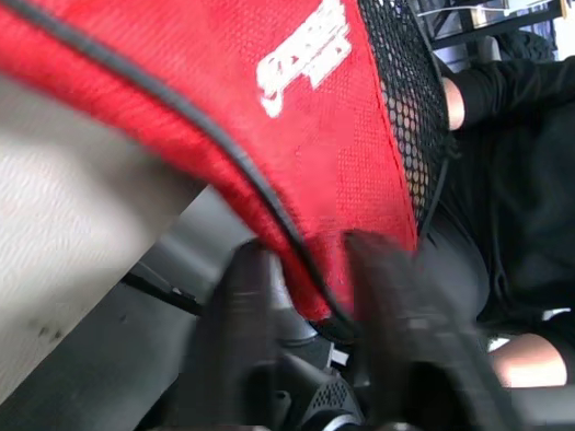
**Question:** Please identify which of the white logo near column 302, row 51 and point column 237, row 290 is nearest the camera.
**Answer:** Point column 237, row 290 sits closer.

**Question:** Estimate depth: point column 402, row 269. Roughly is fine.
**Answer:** Its depth is about 0.08 metres.

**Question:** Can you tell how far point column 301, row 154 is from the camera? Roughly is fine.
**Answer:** Somewhere near 0.11 metres.

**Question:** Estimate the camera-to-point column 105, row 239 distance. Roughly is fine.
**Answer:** About 0.11 metres from the camera.

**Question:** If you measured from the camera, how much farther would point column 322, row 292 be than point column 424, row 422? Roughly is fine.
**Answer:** 0.04 metres more distance.

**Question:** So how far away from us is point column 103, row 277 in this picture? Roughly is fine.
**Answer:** Around 0.11 metres.

